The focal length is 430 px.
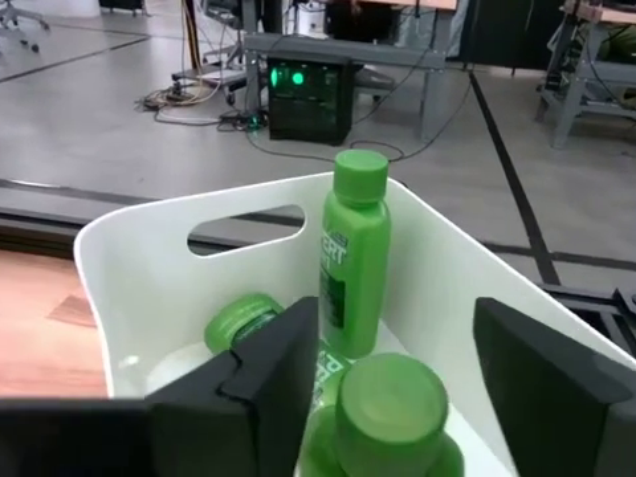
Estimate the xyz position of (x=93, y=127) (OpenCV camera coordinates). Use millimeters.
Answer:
(-1296, -643, 2624)

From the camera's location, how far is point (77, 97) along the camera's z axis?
306.1cm

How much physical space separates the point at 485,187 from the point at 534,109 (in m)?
1.806

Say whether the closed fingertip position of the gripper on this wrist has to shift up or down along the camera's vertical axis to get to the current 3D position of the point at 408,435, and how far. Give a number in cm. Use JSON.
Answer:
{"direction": "down", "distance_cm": 1.9}

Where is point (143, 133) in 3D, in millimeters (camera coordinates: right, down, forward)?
(-996, -608, 2583)

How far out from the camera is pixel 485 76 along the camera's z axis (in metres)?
4.446

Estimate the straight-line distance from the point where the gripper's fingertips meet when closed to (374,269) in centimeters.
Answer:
8.6

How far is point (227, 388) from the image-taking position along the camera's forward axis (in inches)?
2.51

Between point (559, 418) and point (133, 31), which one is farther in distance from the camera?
point (133, 31)

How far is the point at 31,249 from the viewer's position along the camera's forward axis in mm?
292

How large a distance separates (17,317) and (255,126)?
2597 mm

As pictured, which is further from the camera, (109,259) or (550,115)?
(550,115)

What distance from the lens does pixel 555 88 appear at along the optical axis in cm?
316.9

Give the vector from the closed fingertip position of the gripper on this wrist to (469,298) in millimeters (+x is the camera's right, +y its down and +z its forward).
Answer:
(39, 4, 56)

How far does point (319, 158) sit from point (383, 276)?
226.2 centimetres

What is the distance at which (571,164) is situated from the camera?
2.603 m

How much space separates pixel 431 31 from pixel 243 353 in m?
2.900

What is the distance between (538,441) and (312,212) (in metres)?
0.158

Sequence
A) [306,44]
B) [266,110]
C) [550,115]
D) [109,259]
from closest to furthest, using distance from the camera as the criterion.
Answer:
[109,259], [306,44], [266,110], [550,115]

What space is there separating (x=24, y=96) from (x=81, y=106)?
0.445 meters

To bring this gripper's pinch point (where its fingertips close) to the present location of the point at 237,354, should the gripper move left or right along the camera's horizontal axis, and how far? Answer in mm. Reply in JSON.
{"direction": "left", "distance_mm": 34}

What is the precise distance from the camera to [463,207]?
82.65 inches

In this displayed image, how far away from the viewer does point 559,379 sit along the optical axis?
6.5cm

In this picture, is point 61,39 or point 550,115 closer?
point 550,115

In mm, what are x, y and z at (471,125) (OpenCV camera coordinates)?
(1152, -851, 3142)

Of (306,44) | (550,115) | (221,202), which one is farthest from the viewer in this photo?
(550,115)

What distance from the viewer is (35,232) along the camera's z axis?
0.942 feet
